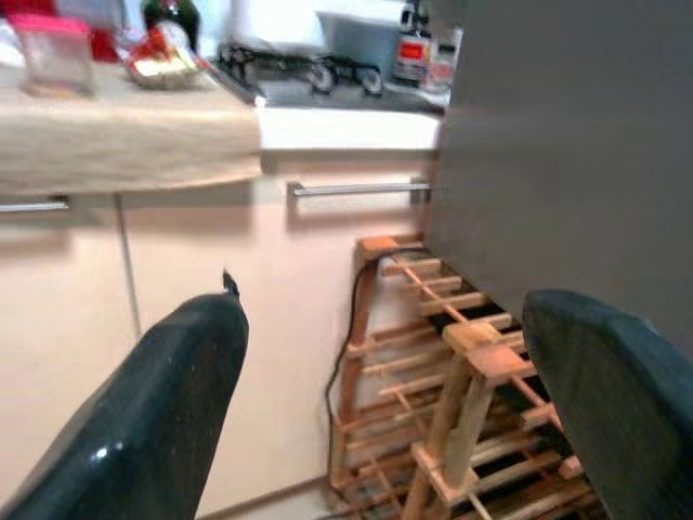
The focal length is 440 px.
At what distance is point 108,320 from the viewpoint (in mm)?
525

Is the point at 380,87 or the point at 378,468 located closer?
the point at 380,87

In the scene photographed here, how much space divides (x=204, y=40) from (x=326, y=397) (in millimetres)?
750

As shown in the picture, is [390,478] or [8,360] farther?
[390,478]

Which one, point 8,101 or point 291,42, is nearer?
point 8,101

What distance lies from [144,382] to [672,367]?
0.248 ft

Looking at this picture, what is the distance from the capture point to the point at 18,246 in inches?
17.64

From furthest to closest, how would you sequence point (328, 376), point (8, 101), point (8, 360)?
point (328, 376), point (8, 360), point (8, 101)

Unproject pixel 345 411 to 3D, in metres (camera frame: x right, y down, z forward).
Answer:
(-0.009, 0.266, 0.769)

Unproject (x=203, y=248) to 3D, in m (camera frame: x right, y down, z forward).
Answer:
(-0.180, -0.014, 0.530)

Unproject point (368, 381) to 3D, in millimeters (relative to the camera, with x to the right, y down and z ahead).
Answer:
(31, 212, 759)

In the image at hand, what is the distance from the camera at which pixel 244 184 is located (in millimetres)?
514

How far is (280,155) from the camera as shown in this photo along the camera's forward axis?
51.3 centimetres

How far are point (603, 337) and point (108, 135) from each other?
0.454 m

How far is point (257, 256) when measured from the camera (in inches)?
22.32

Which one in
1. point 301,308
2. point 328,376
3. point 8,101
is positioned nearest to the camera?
point 8,101

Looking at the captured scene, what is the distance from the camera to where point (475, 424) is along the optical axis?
436mm

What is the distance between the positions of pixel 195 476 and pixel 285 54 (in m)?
0.813

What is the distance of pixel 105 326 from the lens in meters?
0.527

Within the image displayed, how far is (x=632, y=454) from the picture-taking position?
66mm

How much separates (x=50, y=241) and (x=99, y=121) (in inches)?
5.69

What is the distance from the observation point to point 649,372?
63mm

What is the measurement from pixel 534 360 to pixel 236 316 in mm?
67
